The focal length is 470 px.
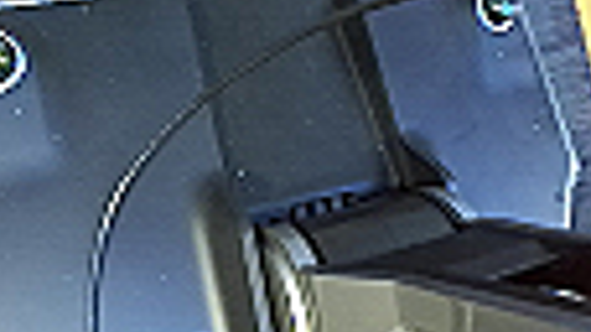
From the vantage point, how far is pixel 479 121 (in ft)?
1.764

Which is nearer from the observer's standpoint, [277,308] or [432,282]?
[432,282]

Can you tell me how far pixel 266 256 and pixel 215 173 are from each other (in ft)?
0.311

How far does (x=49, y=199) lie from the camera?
0.361 meters

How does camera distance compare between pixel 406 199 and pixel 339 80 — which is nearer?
pixel 406 199

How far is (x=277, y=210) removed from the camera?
455 mm

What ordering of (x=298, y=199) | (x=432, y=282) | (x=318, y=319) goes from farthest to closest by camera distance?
1. (x=298, y=199)
2. (x=318, y=319)
3. (x=432, y=282)

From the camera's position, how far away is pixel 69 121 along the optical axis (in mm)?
379

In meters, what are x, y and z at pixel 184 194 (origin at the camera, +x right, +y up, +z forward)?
(-0.097, -0.025, 0.400)

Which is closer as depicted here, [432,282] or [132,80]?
[432,282]

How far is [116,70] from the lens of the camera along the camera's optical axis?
0.403 metres

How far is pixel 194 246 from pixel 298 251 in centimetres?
10.0

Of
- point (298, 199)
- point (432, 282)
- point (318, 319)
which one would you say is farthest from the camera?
point (298, 199)

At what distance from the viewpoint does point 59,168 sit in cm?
36.8

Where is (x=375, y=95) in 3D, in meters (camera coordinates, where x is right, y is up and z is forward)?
(0.087, 0.076, 0.513)

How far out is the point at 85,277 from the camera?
0.359 metres

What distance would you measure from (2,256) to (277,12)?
363 mm

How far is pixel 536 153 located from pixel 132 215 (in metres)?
0.457

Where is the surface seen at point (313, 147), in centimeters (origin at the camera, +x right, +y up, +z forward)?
(1.8, 1.9, 48.7)

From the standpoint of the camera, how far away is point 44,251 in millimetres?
352

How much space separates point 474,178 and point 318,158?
0.175 meters

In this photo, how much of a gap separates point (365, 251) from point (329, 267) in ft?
0.146

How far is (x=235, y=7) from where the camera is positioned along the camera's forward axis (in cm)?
50.6
